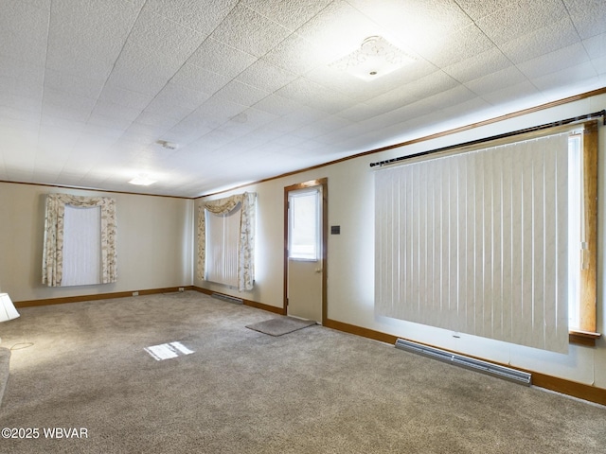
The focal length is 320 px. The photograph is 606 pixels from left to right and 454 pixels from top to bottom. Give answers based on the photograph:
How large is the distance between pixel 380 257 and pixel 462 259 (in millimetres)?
971

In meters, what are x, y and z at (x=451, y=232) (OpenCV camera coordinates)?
(1.50, 0.05, 3.23)

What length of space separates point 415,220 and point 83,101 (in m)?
3.32

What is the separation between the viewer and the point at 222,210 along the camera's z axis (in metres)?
6.94

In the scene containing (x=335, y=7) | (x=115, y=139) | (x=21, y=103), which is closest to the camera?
(x=335, y=7)

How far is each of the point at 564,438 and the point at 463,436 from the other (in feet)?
2.10

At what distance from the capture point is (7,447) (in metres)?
1.91

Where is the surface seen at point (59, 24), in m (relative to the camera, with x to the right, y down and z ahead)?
(-1.28, -1.06, 1.67)

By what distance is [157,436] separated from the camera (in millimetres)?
2025

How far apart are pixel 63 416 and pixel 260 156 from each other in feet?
10.9

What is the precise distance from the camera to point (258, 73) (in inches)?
85.9

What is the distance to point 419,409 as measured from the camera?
2.38 m

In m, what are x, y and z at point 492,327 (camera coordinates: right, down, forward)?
(1.74, 0.92, 2.92)

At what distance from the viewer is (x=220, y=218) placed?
23.9ft

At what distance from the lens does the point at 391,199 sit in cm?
376

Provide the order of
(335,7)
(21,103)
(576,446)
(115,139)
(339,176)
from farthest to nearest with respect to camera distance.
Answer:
(339,176) > (115,139) > (21,103) > (576,446) > (335,7)

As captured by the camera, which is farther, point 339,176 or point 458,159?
point 339,176

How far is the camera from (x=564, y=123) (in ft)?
8.41

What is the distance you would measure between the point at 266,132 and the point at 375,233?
1763 mm

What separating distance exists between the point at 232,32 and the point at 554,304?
10.1 ft

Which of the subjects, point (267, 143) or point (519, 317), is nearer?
point (519, 317)

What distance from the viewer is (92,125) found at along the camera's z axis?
3.14 meters

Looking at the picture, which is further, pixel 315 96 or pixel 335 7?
pixel 315 96
